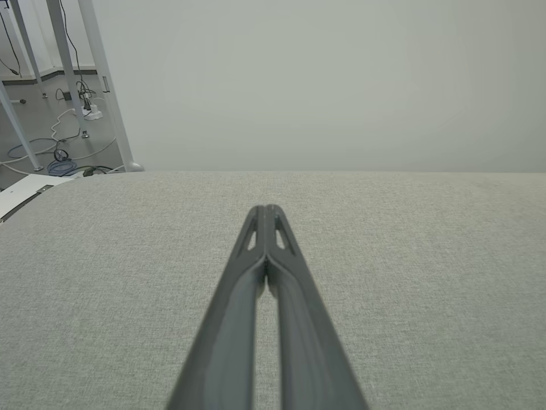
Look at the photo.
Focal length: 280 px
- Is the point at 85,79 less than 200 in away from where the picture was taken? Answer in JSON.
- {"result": true}
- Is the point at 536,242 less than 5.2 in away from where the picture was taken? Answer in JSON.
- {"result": false}
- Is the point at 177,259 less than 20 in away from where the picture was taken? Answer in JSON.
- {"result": true}
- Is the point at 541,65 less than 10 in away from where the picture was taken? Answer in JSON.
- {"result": false}
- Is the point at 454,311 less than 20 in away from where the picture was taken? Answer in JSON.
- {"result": true}
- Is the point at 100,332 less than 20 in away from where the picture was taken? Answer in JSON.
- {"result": true}
